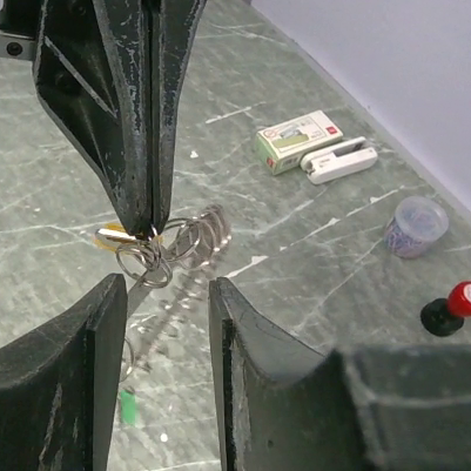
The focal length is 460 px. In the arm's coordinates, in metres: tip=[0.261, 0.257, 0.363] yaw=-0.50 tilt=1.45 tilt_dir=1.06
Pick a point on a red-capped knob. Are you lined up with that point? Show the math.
Red-capped knob: at (468, 297)
Going straight down, the gripper lands at: (161, 438)
Error right in the picture ≈ 0.310 m
Error up in the picture ≈ 0.126 m
Picture right, in the arm's axes = (cos(yaw), sin(yaw)) = (cos(-0.50), sin(-0.50)) = (0.878, -0.479)
Picture up, in the arm's axes = (-sin(yaw), cos(yaw)) = (0.479, 0.878)
Move = error right · picture right + error up · picture up = 0.310 · (0.878, -0.479) + 0.126 · (0.479, 0.878) = (0.333, -0.038) m
New position = tip + move = (0.261, 0.257) + (0.333, -0.038) = (0.594, 0.219) m
Length of the move = √(0.333² + (-0.038)²) = 0.335 m
Lined up (within 0.02 m)? 0.335 ≥ 0.02, so no
